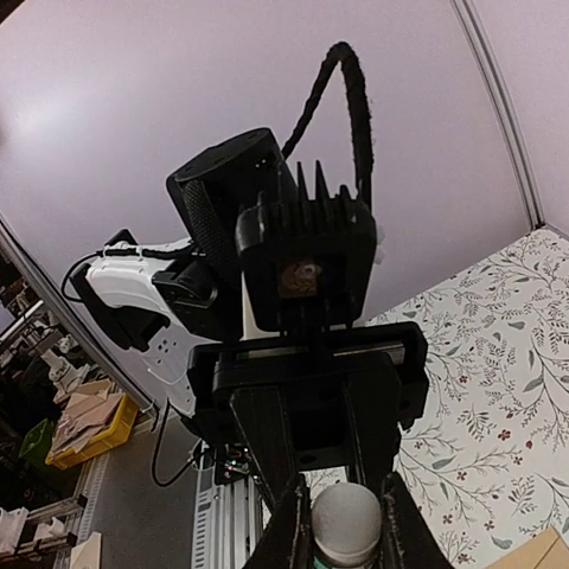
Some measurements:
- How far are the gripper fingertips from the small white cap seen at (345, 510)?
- It's 0.6 cm.
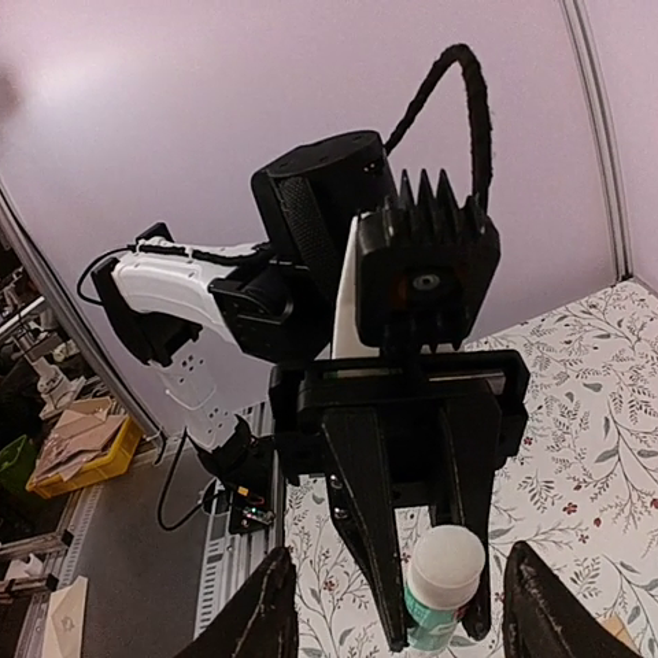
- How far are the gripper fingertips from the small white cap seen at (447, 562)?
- It's 1.5 cm.
